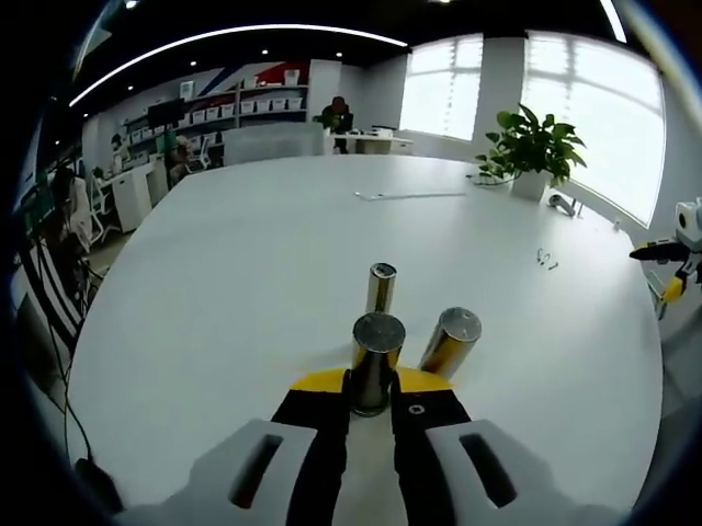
please estimate depth for the spot at pixel (283, 79)
In inches, please. Answer in a sentence.
The spot at pixel (283, 79) lies at roughly 127.3 inches from the camera.

i need the depth for the spot at pixel (551, 306)
In inches, please. Answer in a sentence.
The distance between the camera and the spot at pixel (551, 306) comes out to 7.7 inches.

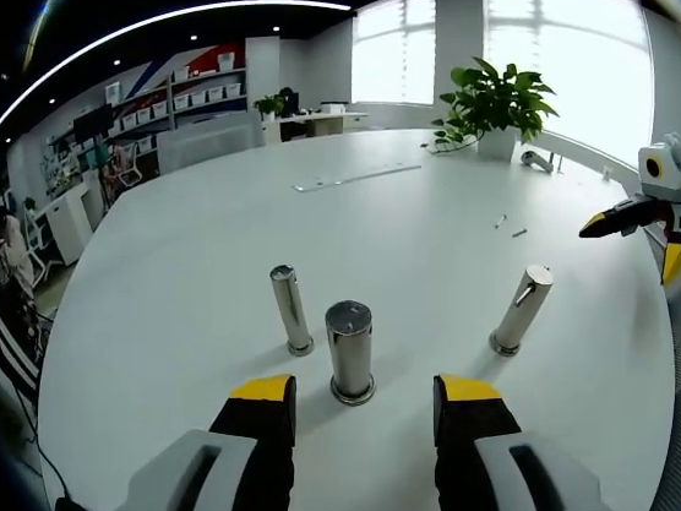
please estimate depth for the spot at pixel (221, 310)
In inches, please. Answer in a sentence.
The spot at pixel (221, 310) lies at roughly 7.8 inches from the camera.

i need the depth for the spot at pixel (273, 273)
In inches, please. Answer in a sentence.
The distance between the camera and the spot at pixel (273, 273) comes out to 5.3 inches.

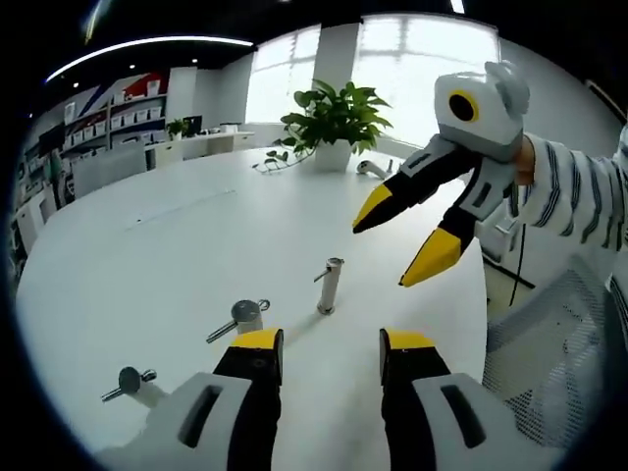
please estimate depth for the spot at pixel (266, 146)
In inches, please. Answer in a sentence.
The spot at pixel (266, 146) lies at roughly 123.4 inches from the camera.

i need the depth for the spot at pixel (377, 241)
In inches, please. Answer in a sentence.
The distance between the camera and the spot at pixel (377, 241) comes out to 13.6 inches.

